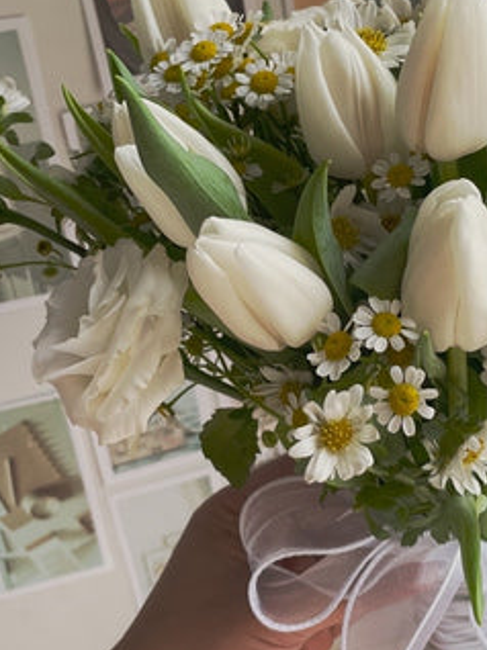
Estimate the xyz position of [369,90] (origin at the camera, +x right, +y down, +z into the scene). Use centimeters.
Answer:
(6, -11, 50)

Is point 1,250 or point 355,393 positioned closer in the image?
point 355,393

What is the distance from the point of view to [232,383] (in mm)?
634

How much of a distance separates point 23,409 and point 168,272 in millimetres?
745

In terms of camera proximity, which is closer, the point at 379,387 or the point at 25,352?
the point at 379,387

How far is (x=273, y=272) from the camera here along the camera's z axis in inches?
17.9

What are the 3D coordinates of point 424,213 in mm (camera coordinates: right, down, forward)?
(75, -46, 453)

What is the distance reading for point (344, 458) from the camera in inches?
19.9

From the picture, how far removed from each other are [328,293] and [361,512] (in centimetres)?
26

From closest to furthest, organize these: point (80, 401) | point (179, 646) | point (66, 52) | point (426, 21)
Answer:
point (426, 21), point (80, 401), point (179, 646), point (66, 52)

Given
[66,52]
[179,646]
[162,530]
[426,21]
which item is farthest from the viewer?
[162,530]

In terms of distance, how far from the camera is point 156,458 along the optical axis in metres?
1.30

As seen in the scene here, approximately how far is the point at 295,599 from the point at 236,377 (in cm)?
22

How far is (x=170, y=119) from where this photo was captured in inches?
18.6

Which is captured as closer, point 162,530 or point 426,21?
point 426,21

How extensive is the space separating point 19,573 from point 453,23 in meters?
1.08

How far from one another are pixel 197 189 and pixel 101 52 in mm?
604

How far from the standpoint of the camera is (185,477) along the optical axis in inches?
51.9

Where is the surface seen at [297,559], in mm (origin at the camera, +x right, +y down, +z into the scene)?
(37, 159, 752)

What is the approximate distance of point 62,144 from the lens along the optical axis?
3.55ft

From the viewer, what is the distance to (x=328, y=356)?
1.63ft

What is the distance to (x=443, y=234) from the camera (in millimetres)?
437

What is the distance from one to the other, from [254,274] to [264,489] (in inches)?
12.1
